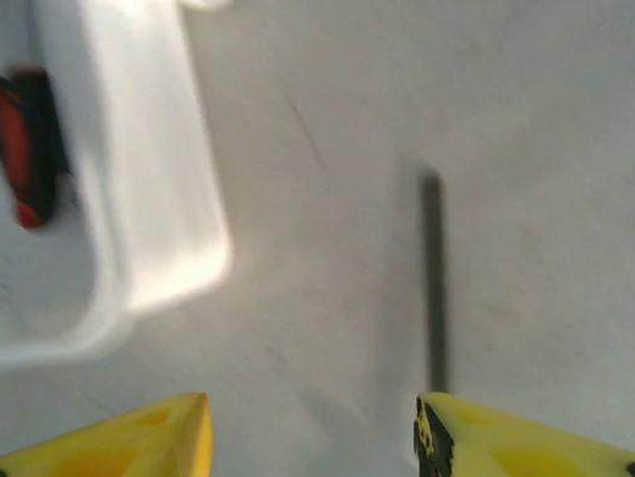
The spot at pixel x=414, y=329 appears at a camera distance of 6.6 in.
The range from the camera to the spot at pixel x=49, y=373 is 9.1 in.
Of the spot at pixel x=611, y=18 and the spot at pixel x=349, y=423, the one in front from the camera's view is the spot at pixel x=611, y=18.
